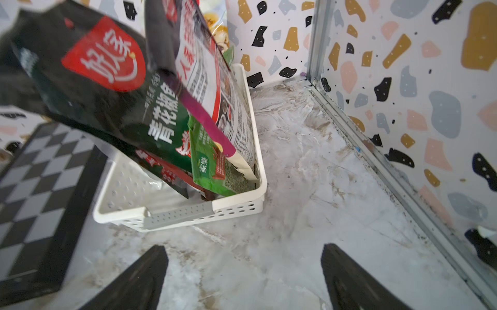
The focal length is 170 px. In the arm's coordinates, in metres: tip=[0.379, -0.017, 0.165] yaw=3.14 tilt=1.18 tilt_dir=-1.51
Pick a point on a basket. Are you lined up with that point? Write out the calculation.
Basket: pixel (188, 212)
Where the gripper would land if lowered straight down: (264, 287)
Offset right in the image ≈ -0.075 m
Offset up in the image ≈ 0.056 m
Image right, in the arm's axes = (cos(yaw), sin(yaw)) = (cos(3.14), sin(3.14)) = (-1.000, 0.002)
Image up, in the arm's axes = (-sin(yaw), cos(yaw)) = (-0.002, -1.000)
Move = offset right × image right + offset up × image up = -0.075 × (-1.000, 0.002) + 0.056 × (-0.002, -1.000) = (0.075, -0.056) m
Target = tip + move = (0.379, -0.017) + (0.075, -0.056) = (0.454, -0.073) m
Distance to move = √(0.075² + (-0.056)²) = 0.094 m
Lined up (within 0.02 m)? 0.094 ≥ 0.02, so no
